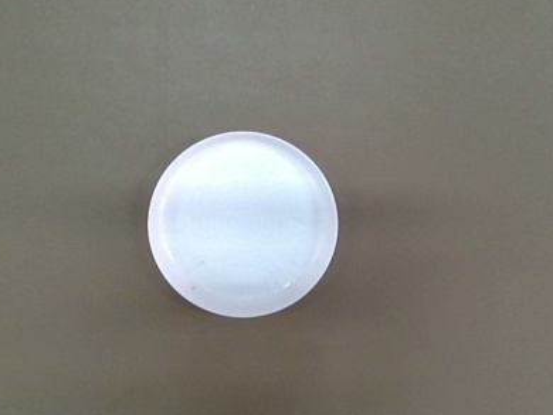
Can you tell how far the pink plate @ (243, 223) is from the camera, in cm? 54.7 cm
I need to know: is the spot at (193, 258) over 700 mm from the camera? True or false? false
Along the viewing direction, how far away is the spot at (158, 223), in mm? 536 mm
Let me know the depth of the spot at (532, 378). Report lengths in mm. 595 mm
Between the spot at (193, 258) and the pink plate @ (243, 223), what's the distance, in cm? 6.1 cm
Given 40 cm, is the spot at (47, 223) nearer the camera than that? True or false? false
